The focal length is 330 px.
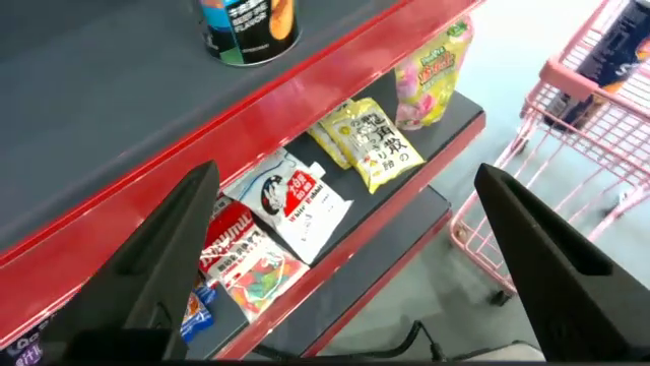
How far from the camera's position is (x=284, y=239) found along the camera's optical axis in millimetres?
574

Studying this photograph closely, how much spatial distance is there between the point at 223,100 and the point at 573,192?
1333mm

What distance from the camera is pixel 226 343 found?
0.515 meters

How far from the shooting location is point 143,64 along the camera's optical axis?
0.704 ft

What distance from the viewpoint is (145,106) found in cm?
19.4

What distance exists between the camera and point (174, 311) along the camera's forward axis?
0.087 meters

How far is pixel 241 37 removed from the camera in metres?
0.191

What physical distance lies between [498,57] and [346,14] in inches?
60.48

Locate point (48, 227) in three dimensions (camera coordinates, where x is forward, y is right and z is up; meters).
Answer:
(0.164, -0.139, -0.018)

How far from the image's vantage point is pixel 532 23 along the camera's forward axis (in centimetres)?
156.3

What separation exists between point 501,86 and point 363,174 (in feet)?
3.613

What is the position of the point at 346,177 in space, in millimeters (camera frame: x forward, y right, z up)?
(644, 44, 26)

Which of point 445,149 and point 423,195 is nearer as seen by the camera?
point 445,149

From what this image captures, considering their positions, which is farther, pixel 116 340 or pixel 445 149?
pixel 445 149

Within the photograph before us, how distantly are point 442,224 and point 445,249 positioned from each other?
0.336 feet

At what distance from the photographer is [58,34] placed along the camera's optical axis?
24.1 centimetres

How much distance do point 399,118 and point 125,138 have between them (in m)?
0.569

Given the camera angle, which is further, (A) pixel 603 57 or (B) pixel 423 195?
(B) pixel 423 195

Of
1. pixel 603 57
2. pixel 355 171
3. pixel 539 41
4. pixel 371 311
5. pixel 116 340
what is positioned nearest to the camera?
pixel 116 340

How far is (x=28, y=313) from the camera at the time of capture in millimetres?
174

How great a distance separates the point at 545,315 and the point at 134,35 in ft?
0.928

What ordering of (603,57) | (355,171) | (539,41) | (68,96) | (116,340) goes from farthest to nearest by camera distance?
1. (539,41)
2. (355,171)
3. (603,57)
4. (68,96)
5. (116,340)

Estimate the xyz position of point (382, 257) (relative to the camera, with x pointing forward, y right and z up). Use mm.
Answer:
(973, 171, -197)
